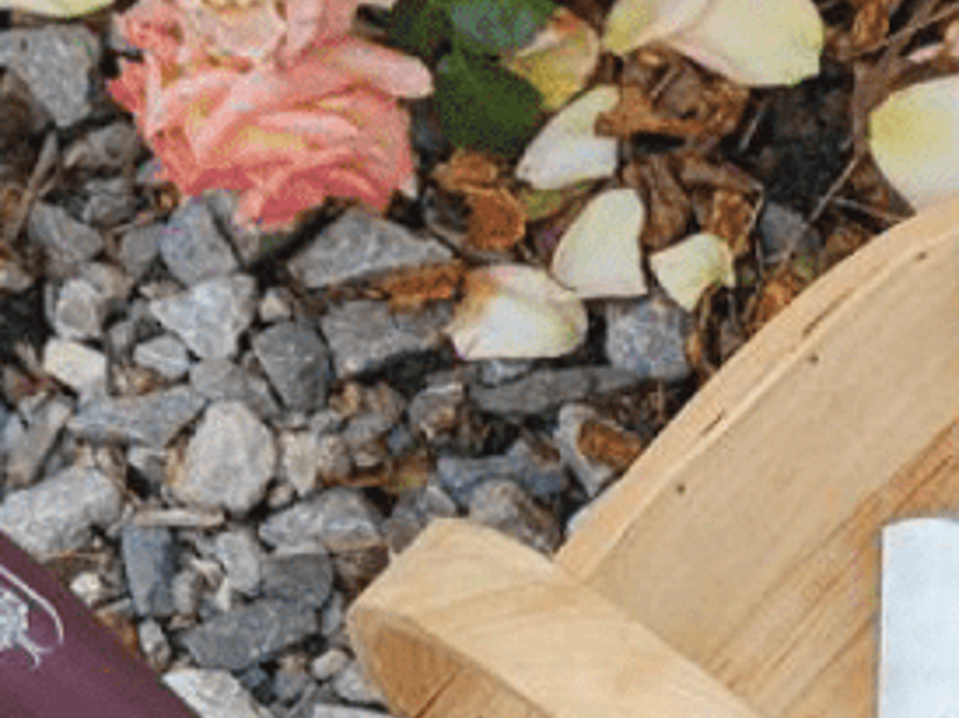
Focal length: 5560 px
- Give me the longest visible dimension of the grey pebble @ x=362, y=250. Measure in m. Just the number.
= 0.04
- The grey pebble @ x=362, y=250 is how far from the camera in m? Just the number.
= 1.45
